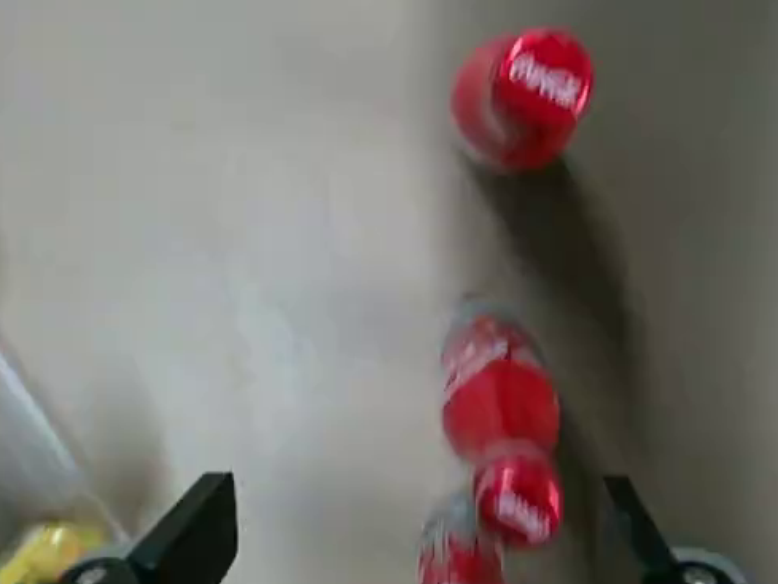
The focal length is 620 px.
The red cap at x=543, y=73 is positioned to the gripper's right.
The forward distance from the fingertips along the approach axis to the red cap at x=543, y=73 is 1.3 inches.
Going by the hand-eye camera, the hand must shift toward the red cap at x=543, y=73 up.
